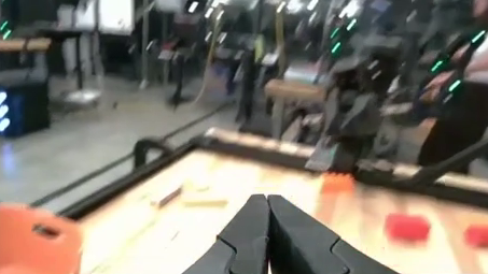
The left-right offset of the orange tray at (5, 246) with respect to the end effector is 0.273 meters left.
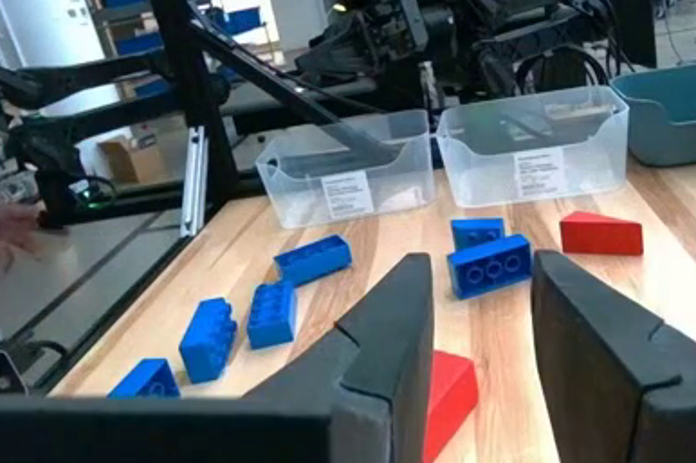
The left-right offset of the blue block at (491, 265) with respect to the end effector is 0.042 meters right.
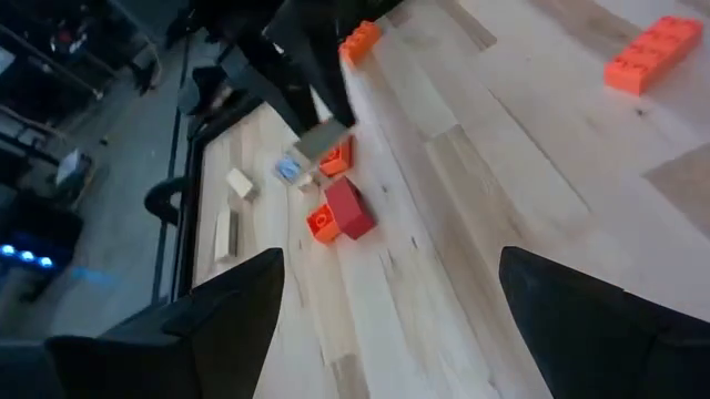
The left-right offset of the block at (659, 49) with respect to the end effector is 0.230 meters right.
